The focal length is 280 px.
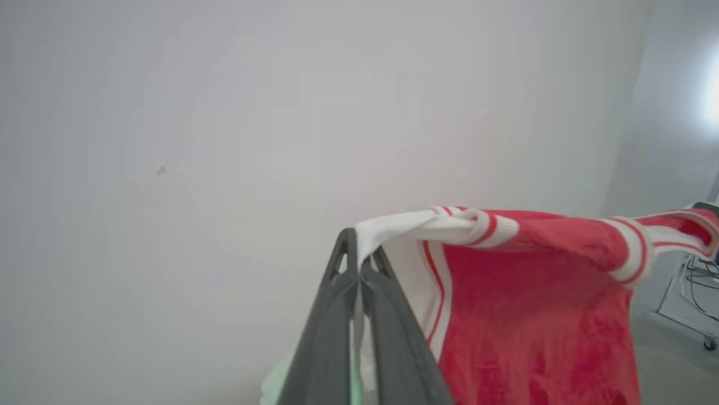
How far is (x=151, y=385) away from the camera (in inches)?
13.32

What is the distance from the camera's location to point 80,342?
1.034 ft

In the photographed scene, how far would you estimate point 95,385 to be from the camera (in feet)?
1.053

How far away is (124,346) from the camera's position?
329 mm

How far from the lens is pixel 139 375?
333 millimetres
